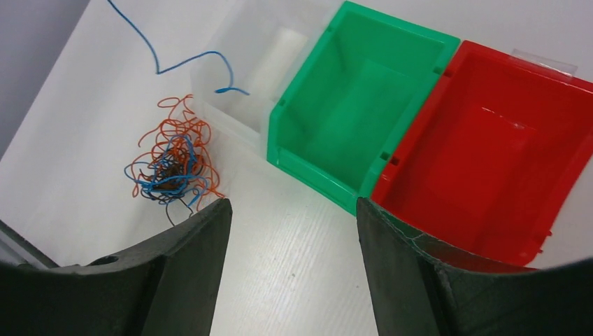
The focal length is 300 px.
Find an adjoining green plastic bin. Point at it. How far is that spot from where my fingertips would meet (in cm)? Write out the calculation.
Where the fingertips would meet: at (291, 203), depth ≈ 15.0 cm
Adjoining green plastic bin: at (345, 111), depth ≈ 35.8 cm
Ahead = object depth - fingertip depth = 35.8 - 15.0 = 20.8 cm
Right of the fingertips ≈ 6.1 cm
Down from the fingertips ≈ -8.5 cm
Straight-line distance = sqrt(ahead^2 + right^2 + down^2) = sqrt(20.8^2 + 6.1^2 + (-8.5)^2) = 23.3 cm
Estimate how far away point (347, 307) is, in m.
0.309
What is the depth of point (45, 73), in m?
0.571
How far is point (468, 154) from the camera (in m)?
0.308
